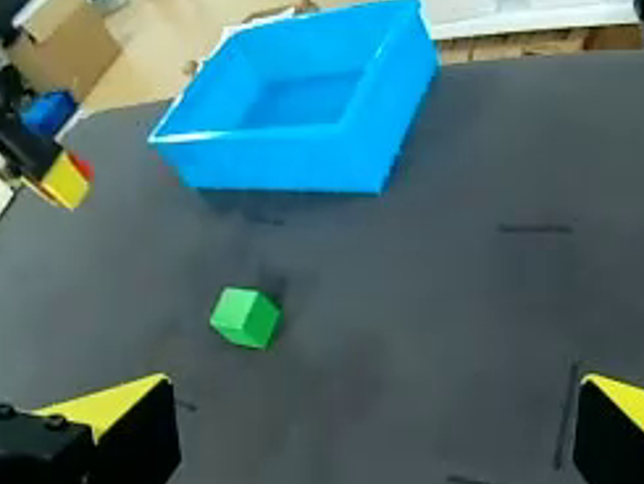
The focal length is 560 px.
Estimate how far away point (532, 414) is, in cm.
26.5
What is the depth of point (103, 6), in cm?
398.0
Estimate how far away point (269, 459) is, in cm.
30.1
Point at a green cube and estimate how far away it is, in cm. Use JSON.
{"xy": [243, 322], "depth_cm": 34.4}
